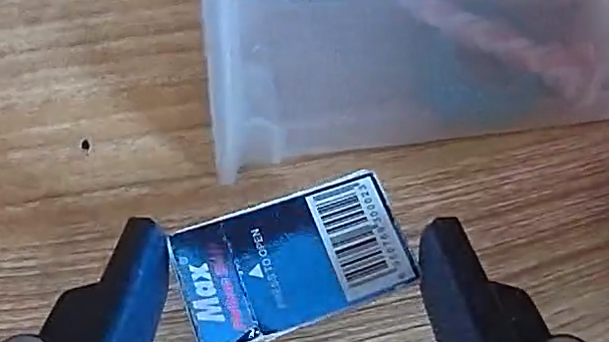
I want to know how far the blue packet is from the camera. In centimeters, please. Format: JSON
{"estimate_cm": 11.8}

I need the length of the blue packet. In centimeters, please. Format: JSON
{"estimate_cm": 4.6}

